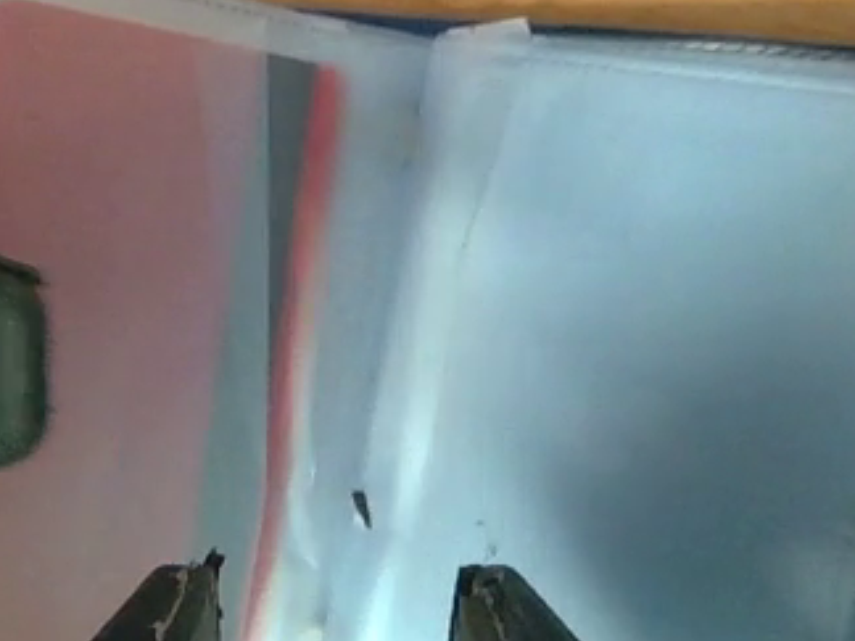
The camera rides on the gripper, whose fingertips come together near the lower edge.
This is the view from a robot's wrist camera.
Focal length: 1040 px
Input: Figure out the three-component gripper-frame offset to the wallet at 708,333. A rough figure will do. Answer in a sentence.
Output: The move that takes the tool tip to the wallet at 708,333, in its own frame, is 4 centimeters to the right, 2 centimeters up and 2 centimeters forward.
